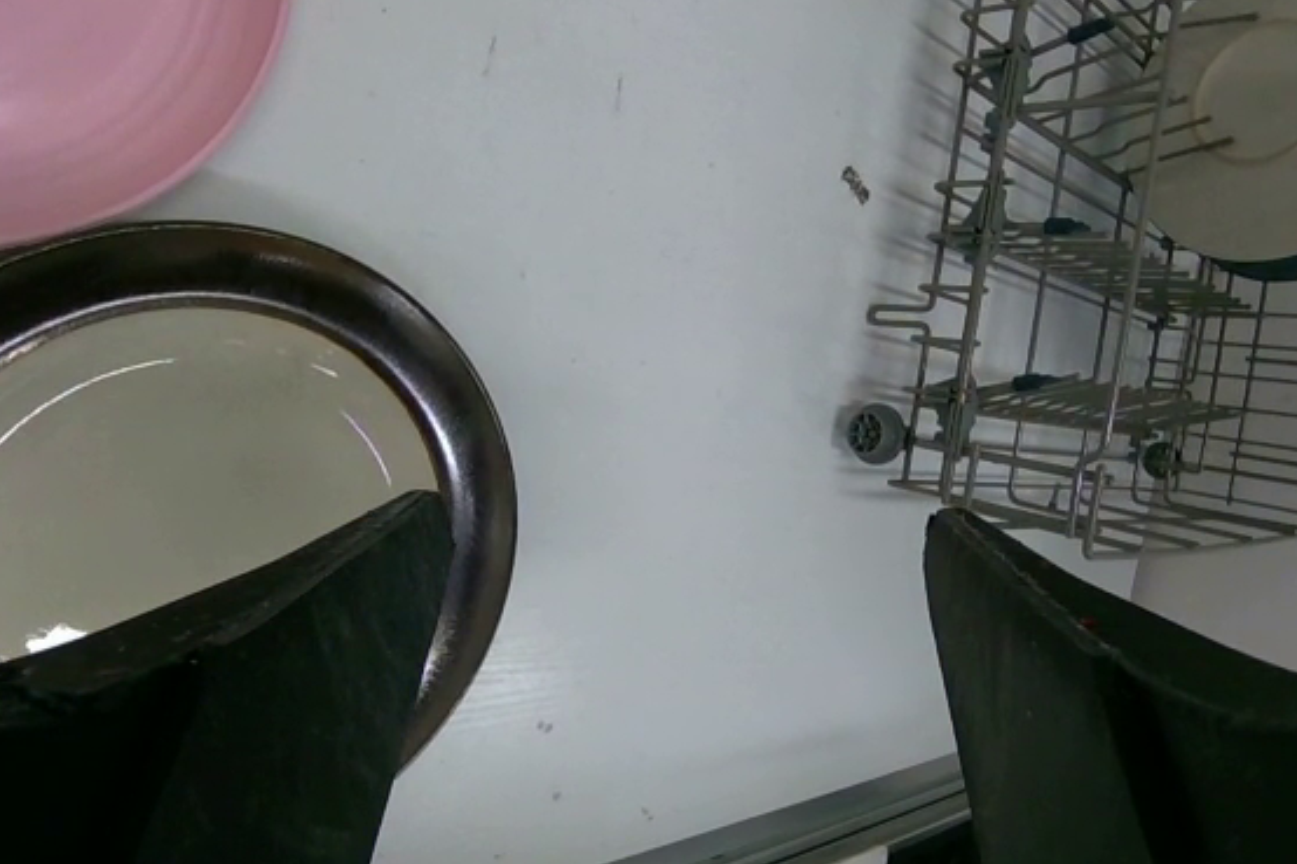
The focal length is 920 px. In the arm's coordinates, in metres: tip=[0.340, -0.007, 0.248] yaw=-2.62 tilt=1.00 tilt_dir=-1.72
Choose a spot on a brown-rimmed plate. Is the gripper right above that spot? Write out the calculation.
Brown-rimmed plate: at (207, 429)
Where the gripper would land: (242, 383)
Error right in the picture ≈ -0.011 m
Error up in the picture ≈ -0.015 m
Picture right, in the arm's axes = (cos(yaw), sin(yaw)) = (cos(-2.62), sin(-2.62)) = (-0.867, -0.498)
Picture up, in the arm's axes = (-sin(yaw), cos(yaw)) = (0.498, -0.867)
Move = error right × picture right + error up × picture up = -0.011 × (-0.867, -0.498) + (-0.015) × (0.498, -0.867) = (0.002, 0.018) m
Goal = tip + move = (0.340, -0.007) + (0.002, 0.018) = (0.342, 0.011) m
Length of the move = √(0.002² + 0.018²) = 0.018 m
Lined up (within 0.02 m)? 0.018 < 0.02, so yes
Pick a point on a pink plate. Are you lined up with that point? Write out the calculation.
Pink plate: at (111, 31)
Where the gripper would land: (242, 383)
Error right in the picture ≈ -0.028 m
Error up in the picture ≈ 0.110 m
Picture right, in the arm's axes = (cos(yaw), sin(yaw)) = (cos(-2.62), sin(-2.62)) = (-0.867, -0.498)
Picture up, in the arm's axes = (-sin(yaw), cos(yaw)) = (0.498, -0.867)
Move = error right × picture right + error up × picture up = -0.028 × (-0.867, -0.498) + 0.110 × (0.498, -0.867) = (0.079, -0.081) m
Goal = tip + move = (0.340, -0.007) + (0.079, -0.081) = (0.419, -0.088) m
Length of the move = √(0.079² + (-0.081)²) = 0.113 m
Lined up (within 0.02 m)? 0.113 ≥ 0.02, so no
